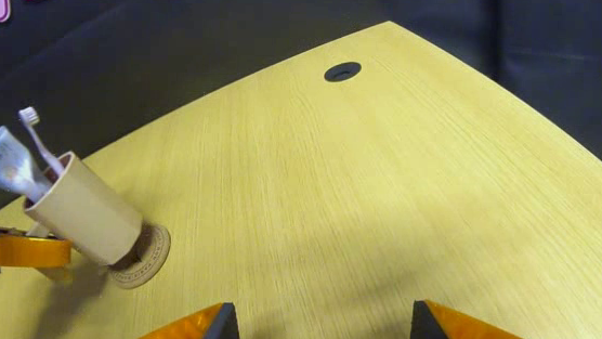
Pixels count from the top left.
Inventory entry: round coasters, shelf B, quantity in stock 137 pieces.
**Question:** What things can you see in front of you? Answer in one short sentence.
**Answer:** I can see a cup holding a toothbrush and another white-headed item, a round coaster, a table with a dark round hole, and parts of orange and black grippers.

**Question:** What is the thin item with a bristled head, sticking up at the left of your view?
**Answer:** A toothbrush

**Question:** Pixel [89, 124] and pixel [28, 75]: which one is nearer to the camera?
**Answer:** Pixel [28, 75].

**Question:** Of the two, the coaster at pixel [144, 259] and the tabletop at pixel [371, 216], which is closest to the camera?
**Answer:** The tabletop.

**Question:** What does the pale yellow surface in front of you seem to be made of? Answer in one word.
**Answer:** Wood

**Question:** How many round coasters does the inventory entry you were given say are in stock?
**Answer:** The entry says 137 pieces are in stock.

**Question:** distance between the tabletop at pixel [371, 216] and the coaster at pixel [144, 259]? Give it in m.
**Answer:** 0.239 m.

**Question:** What distance separates pixel [318, 190] from the camera? Give it in m.
**Answer:** 0.316 m.

